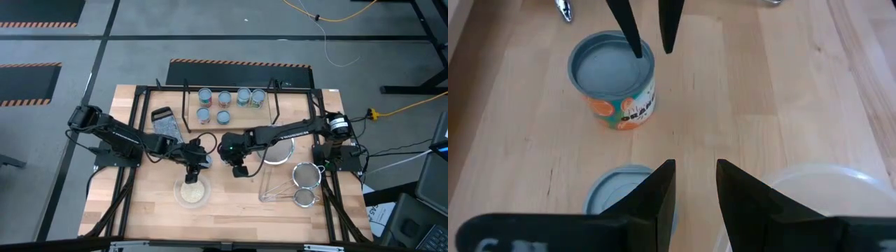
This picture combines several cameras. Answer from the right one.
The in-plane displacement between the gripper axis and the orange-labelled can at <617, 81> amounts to 2.1 inches to the left and 1.2 inches up.
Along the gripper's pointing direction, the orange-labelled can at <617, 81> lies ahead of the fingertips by 3.0 inches.
